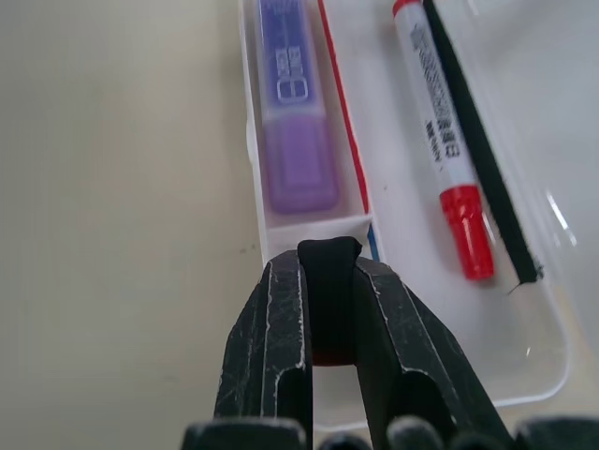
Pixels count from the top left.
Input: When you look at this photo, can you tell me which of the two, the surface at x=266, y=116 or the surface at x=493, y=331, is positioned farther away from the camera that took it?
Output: The surface at x=266, y=116.
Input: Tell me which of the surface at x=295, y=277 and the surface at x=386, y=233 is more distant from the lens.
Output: The surface at x=386, y=233.
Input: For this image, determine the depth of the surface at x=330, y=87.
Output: Approximately 6.0 inches.
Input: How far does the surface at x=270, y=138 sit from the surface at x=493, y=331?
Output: Approximately 4.1 inches.
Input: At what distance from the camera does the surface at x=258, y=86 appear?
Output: Approximately 6.0 inches.
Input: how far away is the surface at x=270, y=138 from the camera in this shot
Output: Approximately 5.5 inches.
